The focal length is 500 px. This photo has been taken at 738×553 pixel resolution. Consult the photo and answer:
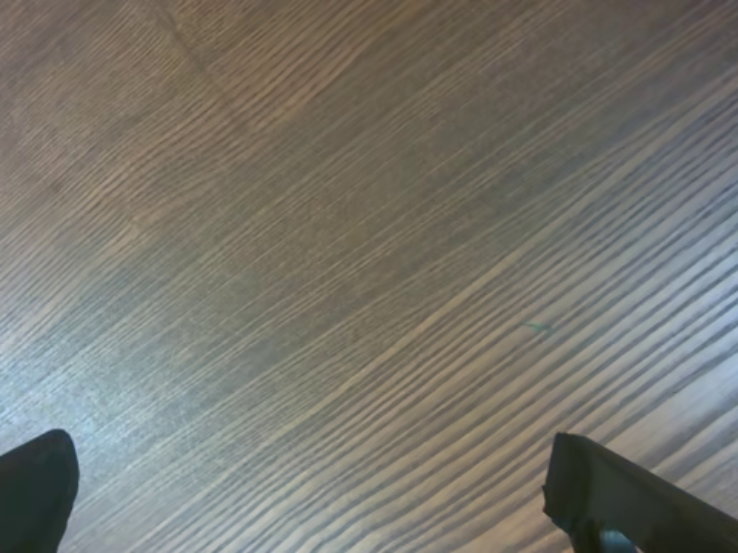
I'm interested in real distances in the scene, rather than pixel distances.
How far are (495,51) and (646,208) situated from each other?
0.104m

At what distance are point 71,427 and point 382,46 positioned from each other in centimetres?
25.2

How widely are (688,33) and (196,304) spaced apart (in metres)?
0.268

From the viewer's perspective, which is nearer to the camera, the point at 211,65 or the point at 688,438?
the point at 211,65

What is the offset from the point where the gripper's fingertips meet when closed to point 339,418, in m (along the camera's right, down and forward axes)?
(-0.006, 0.037, 0.158)

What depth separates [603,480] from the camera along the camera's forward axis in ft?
0.272

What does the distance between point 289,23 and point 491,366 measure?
195 mm

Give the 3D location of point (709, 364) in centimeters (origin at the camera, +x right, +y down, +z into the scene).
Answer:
(16.4, 4.3, 25.7)

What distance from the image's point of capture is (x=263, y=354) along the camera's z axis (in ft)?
0.818

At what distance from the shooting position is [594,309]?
25.3cm

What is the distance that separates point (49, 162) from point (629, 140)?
28.6cm

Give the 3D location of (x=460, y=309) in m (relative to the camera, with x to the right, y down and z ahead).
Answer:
(0.044, 0.016, 0.251)

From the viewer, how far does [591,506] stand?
86 millimetres

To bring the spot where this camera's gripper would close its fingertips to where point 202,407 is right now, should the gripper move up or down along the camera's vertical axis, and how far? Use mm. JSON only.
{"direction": "down", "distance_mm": 33}

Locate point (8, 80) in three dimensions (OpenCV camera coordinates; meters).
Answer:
(-0.184, -0.100, 0.235)

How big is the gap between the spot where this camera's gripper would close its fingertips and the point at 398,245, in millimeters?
163

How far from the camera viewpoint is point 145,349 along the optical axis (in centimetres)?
24.7

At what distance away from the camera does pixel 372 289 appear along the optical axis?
0.816 feet

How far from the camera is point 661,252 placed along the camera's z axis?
0.252m

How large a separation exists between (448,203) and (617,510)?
18.2 cm

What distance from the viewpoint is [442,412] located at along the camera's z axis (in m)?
0.254

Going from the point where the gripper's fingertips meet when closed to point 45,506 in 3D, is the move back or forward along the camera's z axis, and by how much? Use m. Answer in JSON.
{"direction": "back", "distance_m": 0.017}

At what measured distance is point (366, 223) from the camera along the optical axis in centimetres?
24.6
